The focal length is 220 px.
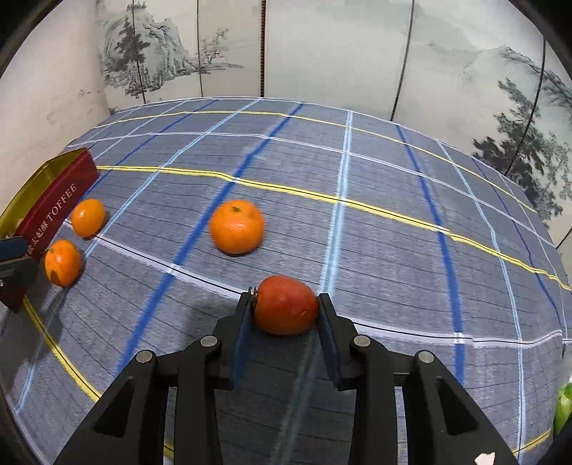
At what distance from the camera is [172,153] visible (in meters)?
0.25

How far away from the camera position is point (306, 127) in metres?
0.31

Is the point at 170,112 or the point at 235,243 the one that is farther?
the point at 170,112

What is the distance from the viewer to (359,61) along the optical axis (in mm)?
513

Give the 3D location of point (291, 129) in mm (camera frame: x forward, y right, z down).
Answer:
(301, 11, -172)

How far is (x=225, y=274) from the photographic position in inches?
5.54

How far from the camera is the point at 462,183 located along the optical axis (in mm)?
250

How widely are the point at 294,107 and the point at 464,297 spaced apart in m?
0.43

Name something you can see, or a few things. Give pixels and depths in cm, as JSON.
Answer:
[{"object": "small red tomato", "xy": [285, 305], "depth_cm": 10.0}]

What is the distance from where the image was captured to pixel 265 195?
0.637 feet

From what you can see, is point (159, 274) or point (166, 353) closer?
point (166, 353)

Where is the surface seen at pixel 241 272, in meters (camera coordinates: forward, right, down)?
(0.142, -0.028, 0.019)

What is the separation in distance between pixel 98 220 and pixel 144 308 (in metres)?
0.11

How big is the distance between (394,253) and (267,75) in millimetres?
815

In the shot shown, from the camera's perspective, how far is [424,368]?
5.6 centimetres

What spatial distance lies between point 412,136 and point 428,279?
1.147ft

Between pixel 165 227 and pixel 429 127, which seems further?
pixel 429 127

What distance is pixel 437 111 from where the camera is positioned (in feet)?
1.69
